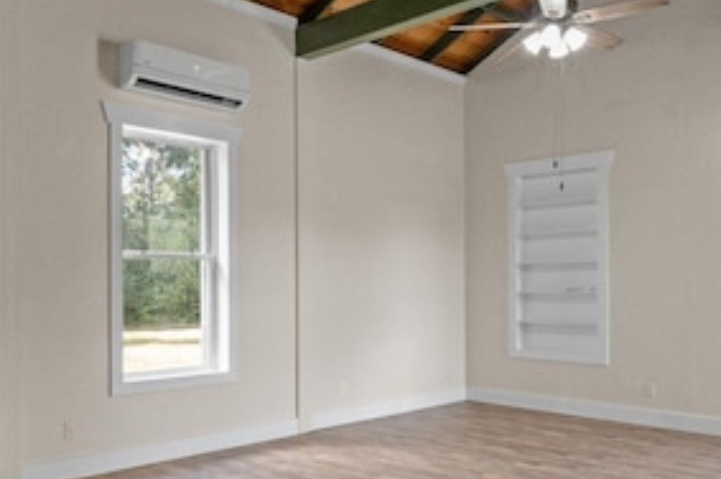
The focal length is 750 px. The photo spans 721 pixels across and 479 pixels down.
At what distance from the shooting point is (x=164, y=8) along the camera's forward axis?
215 inches

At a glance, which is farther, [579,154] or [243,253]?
[579,154]

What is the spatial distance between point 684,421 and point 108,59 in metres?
5.33

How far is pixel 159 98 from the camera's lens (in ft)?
17.4

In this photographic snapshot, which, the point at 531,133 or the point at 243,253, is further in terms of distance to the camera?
the point at 531,133

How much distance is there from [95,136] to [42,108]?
38 centimetres

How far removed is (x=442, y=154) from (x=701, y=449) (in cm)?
367

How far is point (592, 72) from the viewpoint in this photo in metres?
7.02

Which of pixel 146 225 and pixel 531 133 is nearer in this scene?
pixel 146 225

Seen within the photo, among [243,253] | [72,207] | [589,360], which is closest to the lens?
[72,207]

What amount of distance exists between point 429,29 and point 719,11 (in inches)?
97.3

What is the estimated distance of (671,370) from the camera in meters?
6.42

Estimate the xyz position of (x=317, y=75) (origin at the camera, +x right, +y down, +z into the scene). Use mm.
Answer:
(-384, -1404, 6528)

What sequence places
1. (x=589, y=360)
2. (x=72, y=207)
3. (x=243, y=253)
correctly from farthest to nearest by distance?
1. (x=589, y=360)
2. (x=243, y=253)
3. (x=72, y=207)

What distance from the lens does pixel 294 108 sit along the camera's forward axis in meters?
6.31

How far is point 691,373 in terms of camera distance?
6.31 m

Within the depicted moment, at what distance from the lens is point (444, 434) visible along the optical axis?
20.3 feet

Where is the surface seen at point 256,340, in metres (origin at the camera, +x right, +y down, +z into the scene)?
(-0.84, 0.81, 5.96)

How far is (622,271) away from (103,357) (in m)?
4.47

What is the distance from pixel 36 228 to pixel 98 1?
159cm

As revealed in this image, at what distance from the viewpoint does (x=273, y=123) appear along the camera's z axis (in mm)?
6137

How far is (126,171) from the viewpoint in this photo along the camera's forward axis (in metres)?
5.30

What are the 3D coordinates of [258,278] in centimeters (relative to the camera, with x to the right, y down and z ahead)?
(-82, 33, 598)
